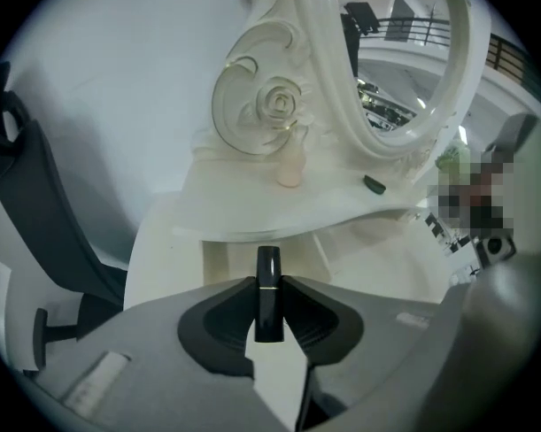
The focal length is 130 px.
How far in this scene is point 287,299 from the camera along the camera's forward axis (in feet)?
0.31

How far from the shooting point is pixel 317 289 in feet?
0.25

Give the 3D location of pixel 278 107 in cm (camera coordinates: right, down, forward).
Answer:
(1.1, -15.3, 15.6)

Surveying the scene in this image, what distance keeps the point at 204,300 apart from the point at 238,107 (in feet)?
0.69

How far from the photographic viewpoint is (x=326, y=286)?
0.08m

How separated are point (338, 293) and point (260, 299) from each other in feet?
0.20

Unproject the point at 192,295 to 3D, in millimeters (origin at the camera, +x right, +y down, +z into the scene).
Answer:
(-47, 48, 67)

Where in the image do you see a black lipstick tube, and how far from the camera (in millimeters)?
(268, 279), 102 millimeters

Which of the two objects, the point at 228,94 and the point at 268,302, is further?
the point at 228,94

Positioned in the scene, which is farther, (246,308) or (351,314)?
(246,308)

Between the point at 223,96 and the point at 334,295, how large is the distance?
23.0 cm

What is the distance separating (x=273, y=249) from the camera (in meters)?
0.11

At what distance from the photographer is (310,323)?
6.8 cm

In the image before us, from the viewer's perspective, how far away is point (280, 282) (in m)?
0.10

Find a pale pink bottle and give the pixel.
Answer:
[291, 165]

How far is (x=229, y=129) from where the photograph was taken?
172 mm

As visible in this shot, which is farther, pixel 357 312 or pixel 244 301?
pixel 244 301

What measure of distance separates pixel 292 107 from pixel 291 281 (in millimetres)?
219

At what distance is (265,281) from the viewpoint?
4.00 inches
